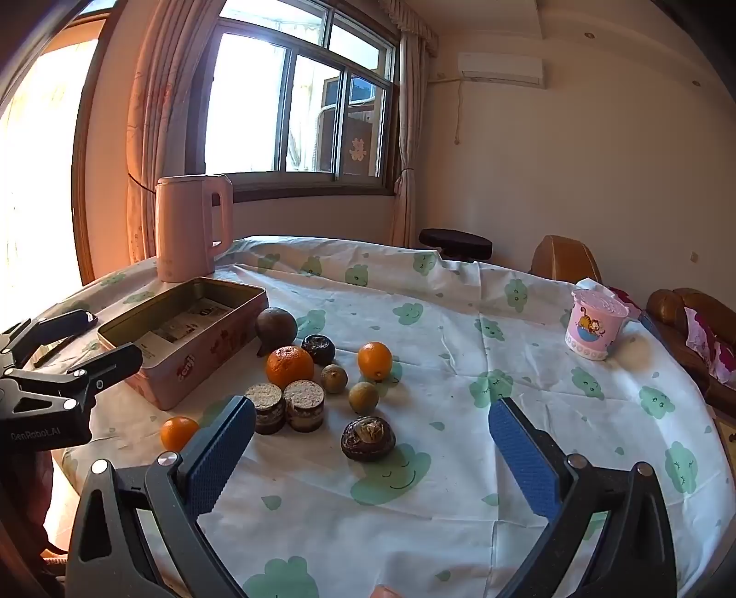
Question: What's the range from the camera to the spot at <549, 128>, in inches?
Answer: 65.0 inches

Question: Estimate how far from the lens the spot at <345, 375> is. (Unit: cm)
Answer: 26.0 centimetres

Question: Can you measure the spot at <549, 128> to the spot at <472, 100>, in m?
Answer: 0.750 metres

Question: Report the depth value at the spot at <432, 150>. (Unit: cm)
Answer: 231.9 centimetres

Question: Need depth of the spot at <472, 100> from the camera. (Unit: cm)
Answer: 190.8 centimetres

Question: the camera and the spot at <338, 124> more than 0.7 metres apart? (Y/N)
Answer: Y

